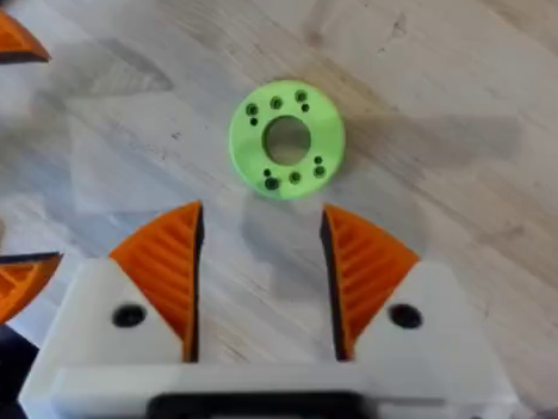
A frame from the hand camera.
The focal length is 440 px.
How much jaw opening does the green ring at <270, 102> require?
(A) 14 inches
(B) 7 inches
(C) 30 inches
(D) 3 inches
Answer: D
